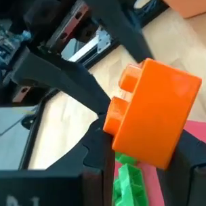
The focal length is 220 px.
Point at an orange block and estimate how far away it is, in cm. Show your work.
Location: (150, 145)
Endpoints: (130, 156), (167, 66)
Apparent size = sqrt((167 - 130)^2 + (156 - 66)^2) = 97 px
Real size ≈ 3.2 cm
Distance = focal length * real size / apparent size = 220 * 3.2 / 97 = 7.3 cm
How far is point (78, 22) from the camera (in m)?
0.168
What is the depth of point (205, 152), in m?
0.065
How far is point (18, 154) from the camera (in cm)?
291.4
